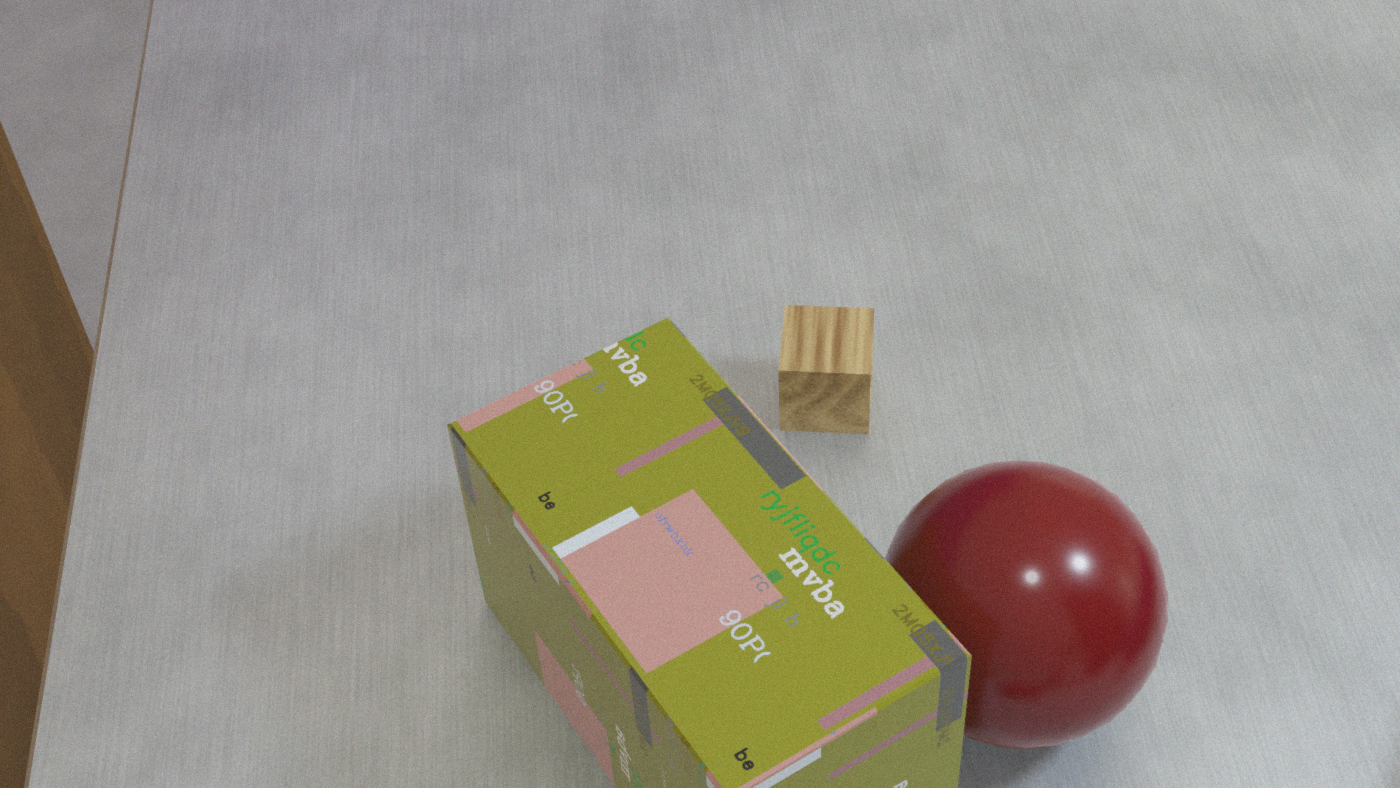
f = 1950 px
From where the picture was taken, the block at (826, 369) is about 55.2 centimetres away.
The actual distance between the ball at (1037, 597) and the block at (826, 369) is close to 12.4 centimetres.
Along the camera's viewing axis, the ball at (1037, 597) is 44.9 centimetres out.
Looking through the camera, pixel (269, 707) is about 51.6 centimetres away.
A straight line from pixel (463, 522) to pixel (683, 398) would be 10.4 centimetres long.
